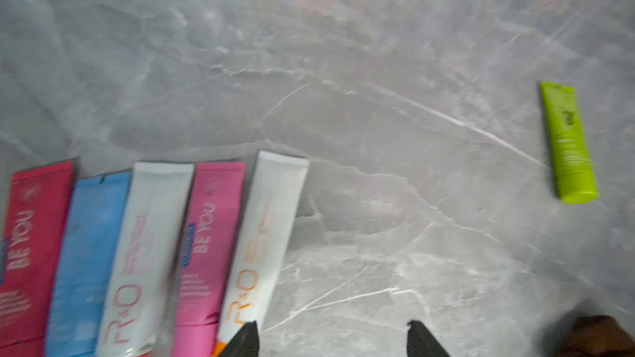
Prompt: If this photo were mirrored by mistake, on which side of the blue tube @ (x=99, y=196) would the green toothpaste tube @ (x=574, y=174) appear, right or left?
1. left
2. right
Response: 1

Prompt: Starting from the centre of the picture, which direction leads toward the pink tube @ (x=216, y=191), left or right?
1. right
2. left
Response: 2

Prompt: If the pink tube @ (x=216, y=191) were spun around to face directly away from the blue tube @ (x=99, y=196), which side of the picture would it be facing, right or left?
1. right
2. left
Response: 1

